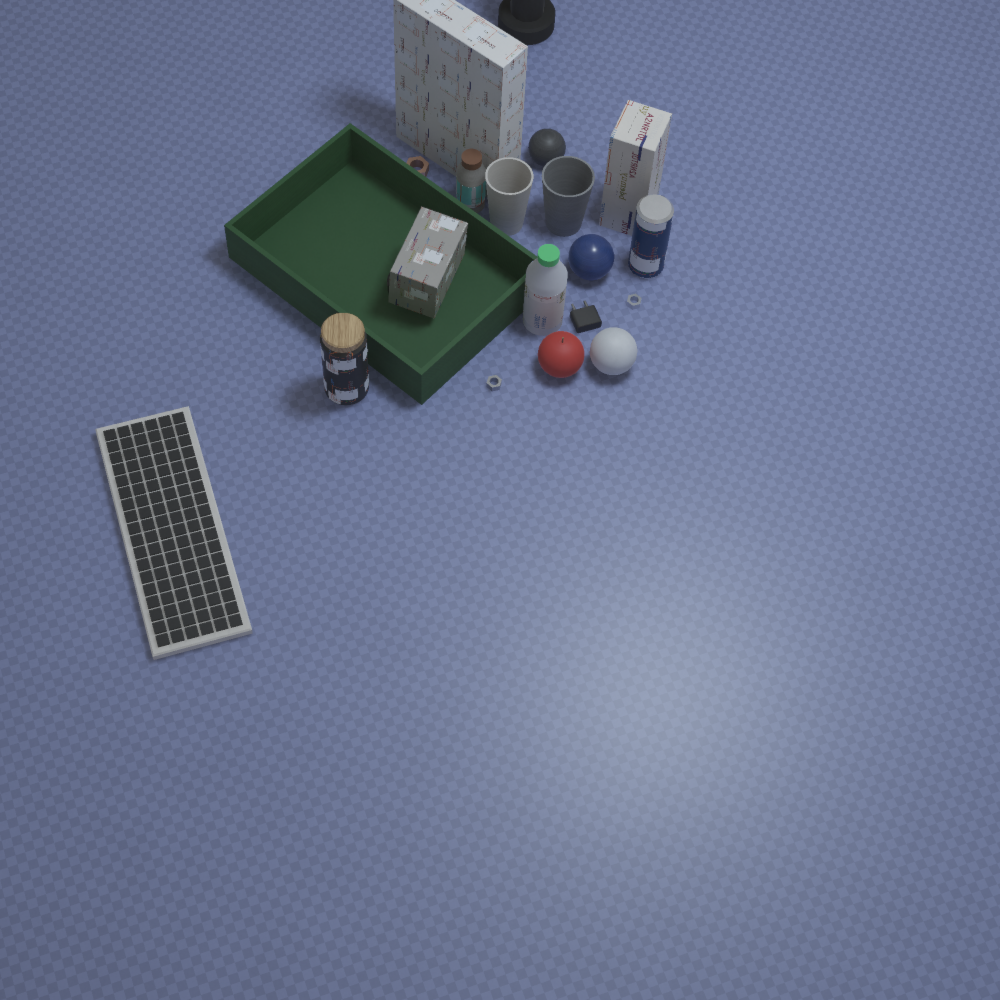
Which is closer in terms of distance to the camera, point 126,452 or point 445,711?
point 445,711

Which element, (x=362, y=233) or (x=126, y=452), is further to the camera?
(x=362, y=233)

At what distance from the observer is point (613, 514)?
2479 mm

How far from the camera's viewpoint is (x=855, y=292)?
2.681 metres

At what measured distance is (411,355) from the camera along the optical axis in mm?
2595

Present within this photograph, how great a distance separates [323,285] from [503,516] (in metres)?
0.458

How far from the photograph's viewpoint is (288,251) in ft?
8.790

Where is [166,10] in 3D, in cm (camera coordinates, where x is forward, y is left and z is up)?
(291.4, 53.0, 77.7)

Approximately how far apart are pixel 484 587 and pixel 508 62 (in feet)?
2.347

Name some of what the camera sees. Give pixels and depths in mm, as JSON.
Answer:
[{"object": "bottle", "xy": [471, 180], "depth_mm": 2664}, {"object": "jar", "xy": [344, 359], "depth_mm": 2449}]

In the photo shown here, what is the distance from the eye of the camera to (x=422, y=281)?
8.341 ft

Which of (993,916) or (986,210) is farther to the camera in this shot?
(986,210)

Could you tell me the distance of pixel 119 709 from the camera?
2313 mm

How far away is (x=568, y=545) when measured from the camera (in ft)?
8.048

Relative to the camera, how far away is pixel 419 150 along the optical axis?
109.50 inches

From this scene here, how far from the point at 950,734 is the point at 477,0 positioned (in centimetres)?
140.0

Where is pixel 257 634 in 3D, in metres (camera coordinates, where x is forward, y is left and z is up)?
(2.372, 0.313, -0.174)

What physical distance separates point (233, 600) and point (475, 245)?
664 millimetres
